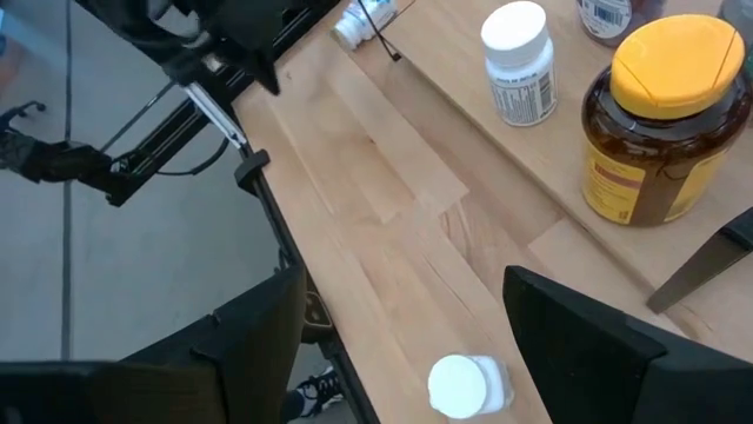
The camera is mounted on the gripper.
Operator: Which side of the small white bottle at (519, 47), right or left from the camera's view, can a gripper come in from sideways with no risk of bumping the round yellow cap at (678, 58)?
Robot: left
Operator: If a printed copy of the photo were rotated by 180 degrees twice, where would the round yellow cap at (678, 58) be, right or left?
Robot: right
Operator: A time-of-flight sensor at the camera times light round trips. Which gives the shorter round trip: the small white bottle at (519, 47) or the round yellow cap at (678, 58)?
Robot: the round yellow cap
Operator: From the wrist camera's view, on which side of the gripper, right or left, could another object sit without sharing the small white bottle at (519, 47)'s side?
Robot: left
